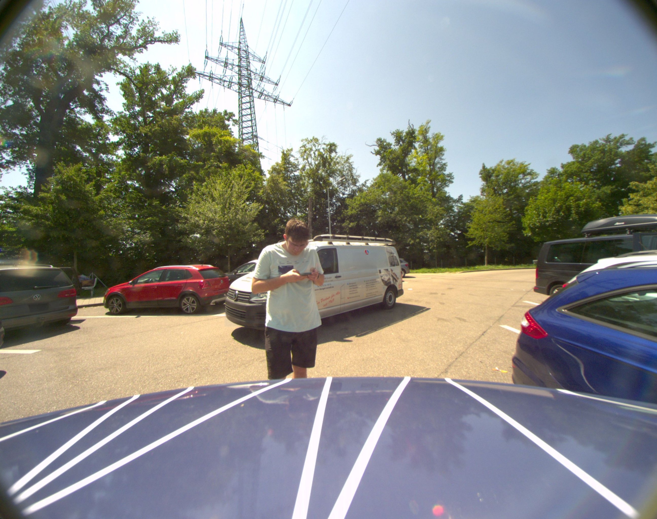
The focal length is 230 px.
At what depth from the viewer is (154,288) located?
6.96 metres

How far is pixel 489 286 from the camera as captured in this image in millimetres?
12179

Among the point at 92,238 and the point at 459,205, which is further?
the point at 459,205

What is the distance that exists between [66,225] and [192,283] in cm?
999

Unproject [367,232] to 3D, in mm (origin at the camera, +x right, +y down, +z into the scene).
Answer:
(4317, -3441, 26469)

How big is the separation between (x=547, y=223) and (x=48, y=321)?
36.0m

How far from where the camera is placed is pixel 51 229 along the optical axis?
36.9 ft

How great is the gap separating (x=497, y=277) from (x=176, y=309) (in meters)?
19.2

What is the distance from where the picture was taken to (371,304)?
6111 millimetres

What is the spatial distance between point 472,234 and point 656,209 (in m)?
14.3

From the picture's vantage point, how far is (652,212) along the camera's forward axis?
13159mm

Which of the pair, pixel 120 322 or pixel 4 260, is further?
pixel 4 260

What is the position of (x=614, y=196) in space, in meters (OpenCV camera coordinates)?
(56.00, -12.84, 45.42)

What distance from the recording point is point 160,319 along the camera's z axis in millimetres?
7031

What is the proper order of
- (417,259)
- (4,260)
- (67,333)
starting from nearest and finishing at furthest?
(67,333) → (4,260) → (417,259)

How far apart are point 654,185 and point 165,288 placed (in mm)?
25562

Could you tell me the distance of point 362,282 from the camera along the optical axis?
5747 millimetres

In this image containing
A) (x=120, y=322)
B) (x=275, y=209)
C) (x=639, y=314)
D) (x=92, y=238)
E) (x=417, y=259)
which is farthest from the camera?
(x=417, y=259)

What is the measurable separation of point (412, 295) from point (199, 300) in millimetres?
7971

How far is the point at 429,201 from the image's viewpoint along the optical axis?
1245 inches

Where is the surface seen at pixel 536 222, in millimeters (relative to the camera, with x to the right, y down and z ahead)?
(22568, -4278, 25221)

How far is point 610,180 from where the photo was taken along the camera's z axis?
4580cm

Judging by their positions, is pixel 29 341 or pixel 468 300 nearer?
pixel 29 341
